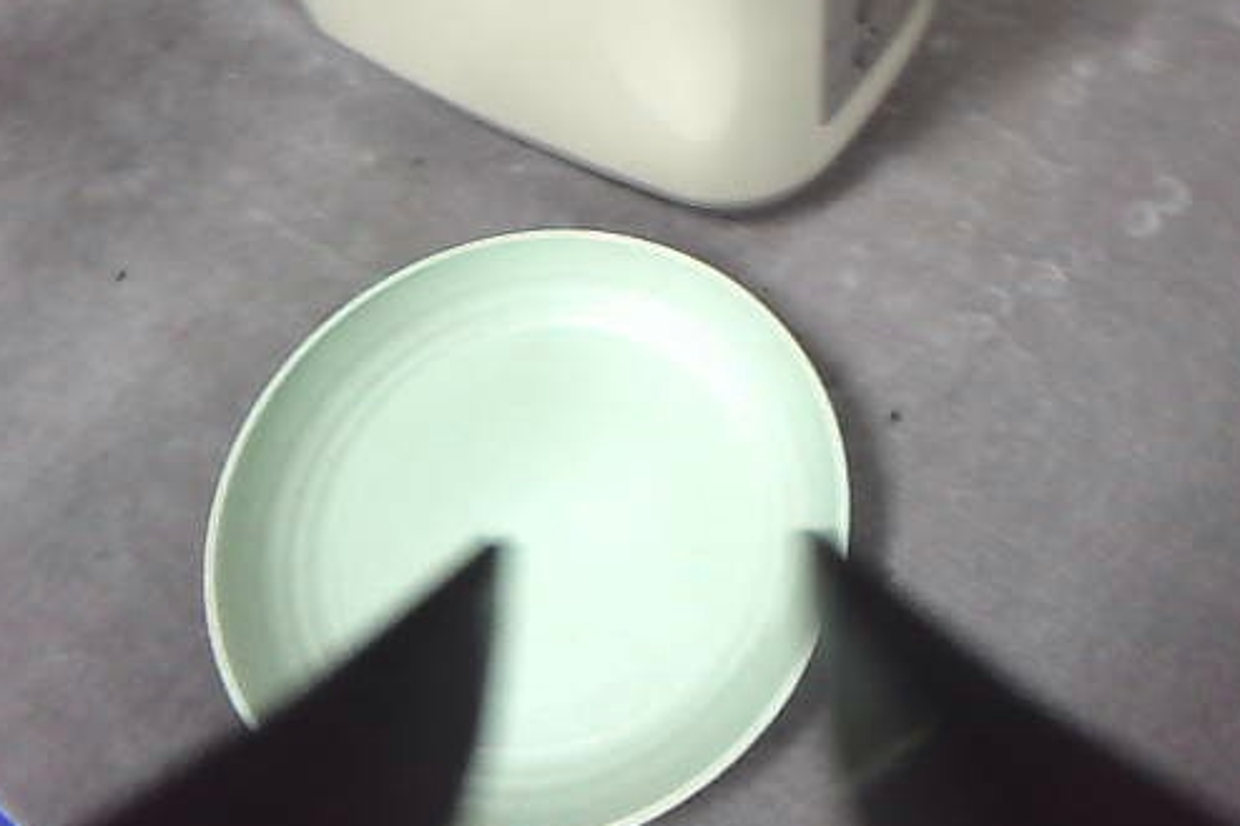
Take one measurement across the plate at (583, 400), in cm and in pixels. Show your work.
True span ≈ 19.3 cm
Opposite edges: (285, 367), (788, 694)
Apparent span = √((788 - 285)² + (694 - 367)²) = 600 px
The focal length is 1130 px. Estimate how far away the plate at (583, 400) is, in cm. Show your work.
Distance = focal length · true span / apparent span = 1130 · 19.3 / 600 = 36.3 cm
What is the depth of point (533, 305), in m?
0.400
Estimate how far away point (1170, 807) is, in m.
0.071
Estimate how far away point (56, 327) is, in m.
0.434
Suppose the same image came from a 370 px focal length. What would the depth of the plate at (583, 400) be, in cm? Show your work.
Distance = focal length · true span / apparent span = 370 · 19.3 / 600 = 11.9 cm
